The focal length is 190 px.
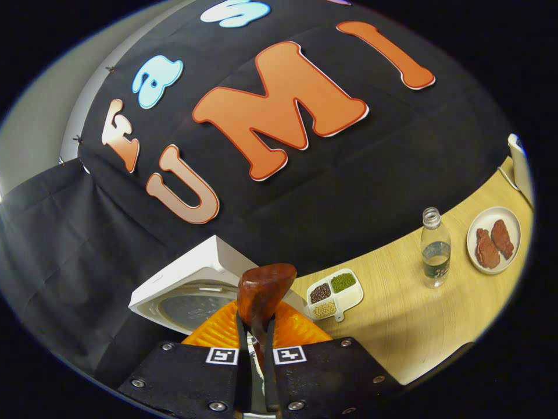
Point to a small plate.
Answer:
(494, 240)

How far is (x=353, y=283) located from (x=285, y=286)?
45.7cm

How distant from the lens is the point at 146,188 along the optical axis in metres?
0.549

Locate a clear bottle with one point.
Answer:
[435,250]

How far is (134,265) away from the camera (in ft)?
2.052

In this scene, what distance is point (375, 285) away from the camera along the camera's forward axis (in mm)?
413

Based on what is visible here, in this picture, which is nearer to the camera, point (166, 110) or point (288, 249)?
point (166, 110)

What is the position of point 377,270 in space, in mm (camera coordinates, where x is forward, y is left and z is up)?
(448, -284, -191)

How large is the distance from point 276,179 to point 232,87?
0.289 metres

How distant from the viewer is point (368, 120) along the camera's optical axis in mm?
348

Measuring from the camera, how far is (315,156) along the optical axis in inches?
16.64

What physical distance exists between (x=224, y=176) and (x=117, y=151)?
481mm

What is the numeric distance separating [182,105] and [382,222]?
66.8 cm

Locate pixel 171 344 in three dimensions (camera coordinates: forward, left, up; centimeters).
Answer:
(5.4, 4.7, -7.2)

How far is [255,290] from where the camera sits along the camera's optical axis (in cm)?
8.4

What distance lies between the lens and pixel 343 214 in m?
0.499

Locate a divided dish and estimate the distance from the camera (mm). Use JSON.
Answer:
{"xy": [334, 293], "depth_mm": 462}

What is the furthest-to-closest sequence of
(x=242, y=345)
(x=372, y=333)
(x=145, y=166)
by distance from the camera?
(x=145, y=166) > (x=372, y=333) > (x=242, y=345)

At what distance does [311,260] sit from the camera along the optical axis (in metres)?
0.620

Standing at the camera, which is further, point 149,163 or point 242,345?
point 149,163
